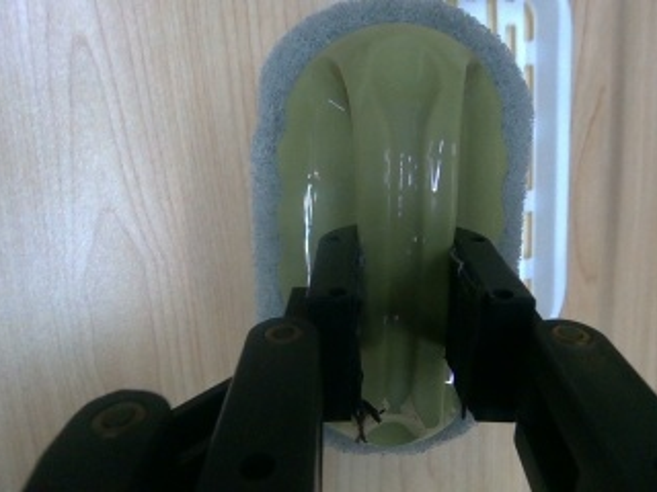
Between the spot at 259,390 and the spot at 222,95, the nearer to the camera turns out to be the spot at 259,390.
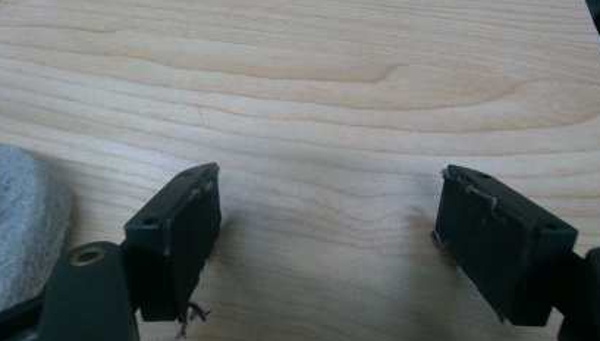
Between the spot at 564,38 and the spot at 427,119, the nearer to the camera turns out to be the spot at 427,119.
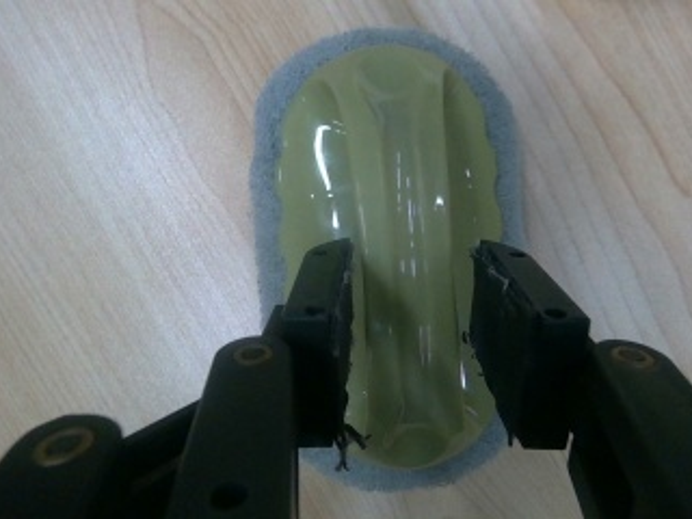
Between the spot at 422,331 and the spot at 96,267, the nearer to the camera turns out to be the spot at 422,331.
